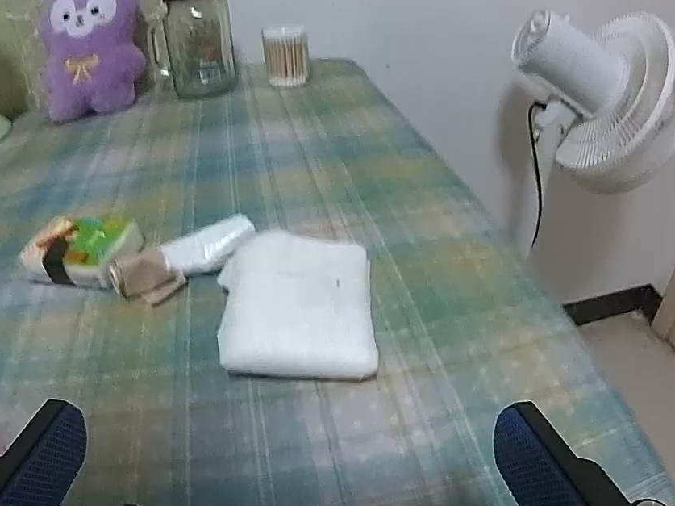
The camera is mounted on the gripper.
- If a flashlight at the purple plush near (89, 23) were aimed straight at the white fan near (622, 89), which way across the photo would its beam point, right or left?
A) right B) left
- A
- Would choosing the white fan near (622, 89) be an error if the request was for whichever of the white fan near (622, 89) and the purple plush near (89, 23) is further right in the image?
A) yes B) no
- B
